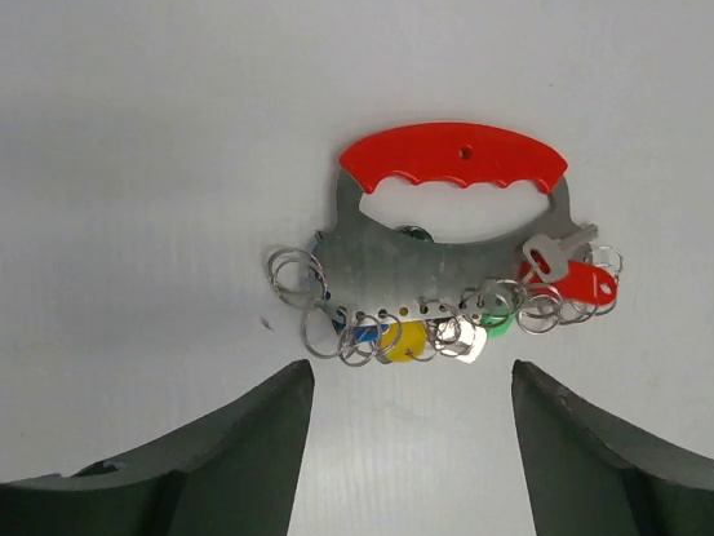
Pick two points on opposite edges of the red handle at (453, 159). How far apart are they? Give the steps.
Actual span ~ 2.5 cm
Endpoints: (453, 123), (453, 181)
Span in the image = 181 - 123 = 58 px
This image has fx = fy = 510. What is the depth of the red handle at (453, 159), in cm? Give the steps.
Depth = focal length * actual span / span in the image = 510 * 2.5 / 58 = 22.0 cm
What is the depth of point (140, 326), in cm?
19.1
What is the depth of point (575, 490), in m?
0.092
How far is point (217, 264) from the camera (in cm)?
19.9
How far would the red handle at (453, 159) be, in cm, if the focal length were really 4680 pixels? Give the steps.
Depth = focal length * actual span / span in the image = 4680 * 2.5 / 58 = 201.7 cm
